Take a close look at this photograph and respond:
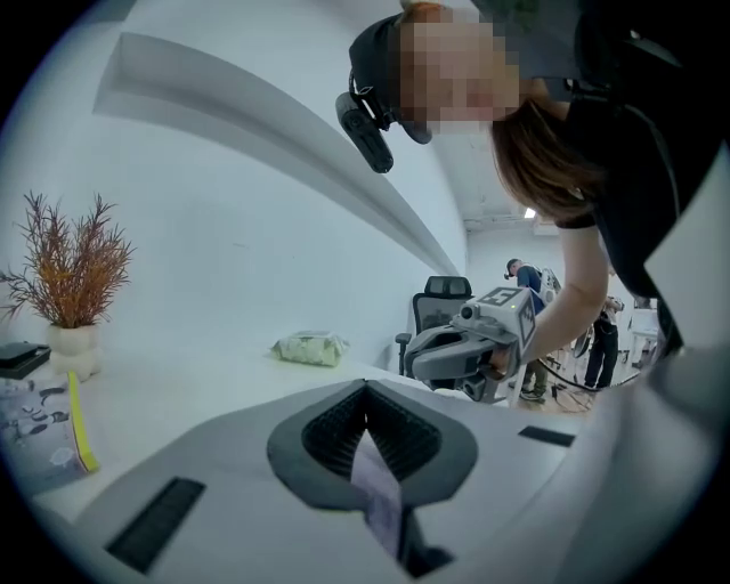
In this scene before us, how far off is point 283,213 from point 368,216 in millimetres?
540

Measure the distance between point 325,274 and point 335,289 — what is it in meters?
0.083

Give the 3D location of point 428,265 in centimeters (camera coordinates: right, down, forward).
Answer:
(73.3, -33.3, 190.6)

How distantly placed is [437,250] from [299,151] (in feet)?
5.496

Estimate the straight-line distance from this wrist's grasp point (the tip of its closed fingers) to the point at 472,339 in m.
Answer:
0.149

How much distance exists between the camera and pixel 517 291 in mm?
198

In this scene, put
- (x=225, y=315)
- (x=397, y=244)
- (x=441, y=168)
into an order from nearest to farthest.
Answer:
1. (x=225, y=315)
2. (x=397, y=244)
3. (x=441, y=168)

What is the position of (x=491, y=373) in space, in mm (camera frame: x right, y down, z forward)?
(162, 103, 181)

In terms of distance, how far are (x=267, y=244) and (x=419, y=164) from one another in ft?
4.640

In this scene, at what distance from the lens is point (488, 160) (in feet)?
6.980

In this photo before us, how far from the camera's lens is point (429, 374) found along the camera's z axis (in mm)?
164

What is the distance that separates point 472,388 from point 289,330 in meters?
0.542

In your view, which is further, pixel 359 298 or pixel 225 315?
pixel 359 298

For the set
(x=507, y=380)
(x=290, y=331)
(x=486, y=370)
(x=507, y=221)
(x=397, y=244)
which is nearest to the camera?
(x=507, y=380)

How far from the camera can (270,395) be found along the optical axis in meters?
0.238

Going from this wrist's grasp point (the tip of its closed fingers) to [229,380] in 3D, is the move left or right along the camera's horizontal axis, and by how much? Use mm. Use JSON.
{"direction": "left", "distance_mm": 257}

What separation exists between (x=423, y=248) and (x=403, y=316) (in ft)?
2.892

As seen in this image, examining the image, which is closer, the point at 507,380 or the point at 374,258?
the point at 507,380

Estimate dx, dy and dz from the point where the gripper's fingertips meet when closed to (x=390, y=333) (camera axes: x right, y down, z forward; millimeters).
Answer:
(168, 219, 1041)

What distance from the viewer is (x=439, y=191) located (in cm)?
176.3

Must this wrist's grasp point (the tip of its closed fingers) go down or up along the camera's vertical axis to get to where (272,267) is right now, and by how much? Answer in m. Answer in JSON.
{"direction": "up", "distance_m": 0.138}

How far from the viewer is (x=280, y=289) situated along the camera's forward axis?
529 millimetres

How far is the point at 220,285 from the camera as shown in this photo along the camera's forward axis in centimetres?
38.1

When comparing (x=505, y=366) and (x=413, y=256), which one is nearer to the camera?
(x=505, y=366)

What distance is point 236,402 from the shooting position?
0.197 meters

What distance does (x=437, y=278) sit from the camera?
1376 millimetres

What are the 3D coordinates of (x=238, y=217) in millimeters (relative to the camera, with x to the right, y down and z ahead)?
(-365, -223, 409)
